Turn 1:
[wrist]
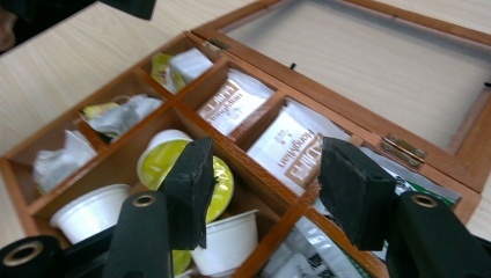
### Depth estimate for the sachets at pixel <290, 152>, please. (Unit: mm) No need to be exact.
171 millimeters.

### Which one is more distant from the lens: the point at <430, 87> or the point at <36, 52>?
The point at <36, 52>.

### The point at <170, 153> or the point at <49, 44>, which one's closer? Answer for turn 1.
The point at <170, 153>.

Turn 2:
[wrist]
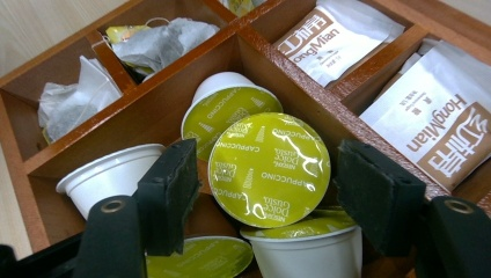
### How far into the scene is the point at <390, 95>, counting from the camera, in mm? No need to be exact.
112 millimeters.

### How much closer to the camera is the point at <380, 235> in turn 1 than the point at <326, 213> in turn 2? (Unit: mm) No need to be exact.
29 millimeters.

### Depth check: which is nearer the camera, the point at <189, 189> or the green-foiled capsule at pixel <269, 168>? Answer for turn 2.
The point at <189, 189>.

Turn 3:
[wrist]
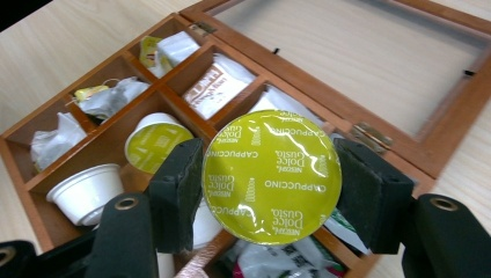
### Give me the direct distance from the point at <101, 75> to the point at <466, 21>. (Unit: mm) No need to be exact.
342 millimeters.

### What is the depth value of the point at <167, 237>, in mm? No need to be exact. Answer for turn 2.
66 millimeters.

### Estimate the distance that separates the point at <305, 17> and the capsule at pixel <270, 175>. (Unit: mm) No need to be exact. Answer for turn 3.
266 millimeters.

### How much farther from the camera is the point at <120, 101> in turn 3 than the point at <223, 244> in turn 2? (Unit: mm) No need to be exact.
115 millimeters.

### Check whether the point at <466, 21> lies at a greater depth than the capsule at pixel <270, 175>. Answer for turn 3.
Yes.

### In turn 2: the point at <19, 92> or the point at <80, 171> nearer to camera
The point at <80, 171>.

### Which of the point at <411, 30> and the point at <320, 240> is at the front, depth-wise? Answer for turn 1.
The point at <320, 240>.

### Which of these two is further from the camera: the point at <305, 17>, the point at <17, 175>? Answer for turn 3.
The point at <305, 17>.

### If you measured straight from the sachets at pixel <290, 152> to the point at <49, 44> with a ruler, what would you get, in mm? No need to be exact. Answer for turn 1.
398 millimeters.

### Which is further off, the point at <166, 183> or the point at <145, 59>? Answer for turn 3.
The point at <145, 59>.

